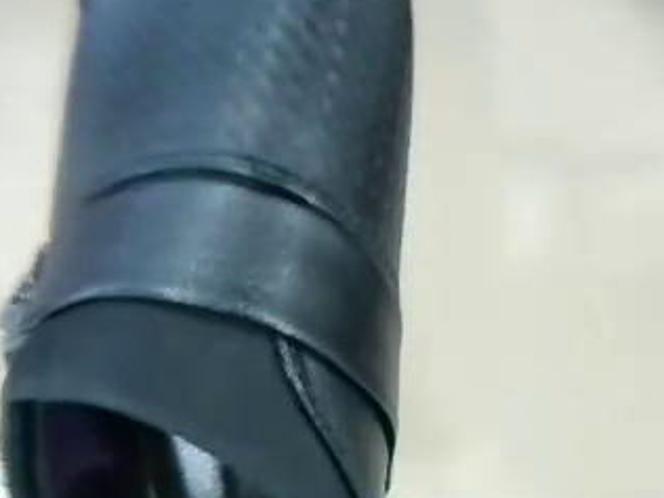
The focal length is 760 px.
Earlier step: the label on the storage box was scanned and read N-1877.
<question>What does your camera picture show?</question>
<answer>It shows a close-up of a black shoe with a strap across it, against a blurry, light-coloured background.</answer>
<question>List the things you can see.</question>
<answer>A black leather shoe, a pale blurred surface</answer>
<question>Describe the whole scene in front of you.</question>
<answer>A black, leather-like shoe with a strap across it fills the left and middle of the view, with its opening toward the bottom. Behind it is a pale cream surface that is out of focus.</answer>
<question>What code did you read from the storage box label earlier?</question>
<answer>The storage box label read N-1877.</answer>
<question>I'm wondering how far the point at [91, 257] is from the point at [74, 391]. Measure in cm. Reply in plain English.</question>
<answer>In the real scene, the point at [74, 391] and the point at [91, 257] are separated by 2.1 cm, point to point.</answer>
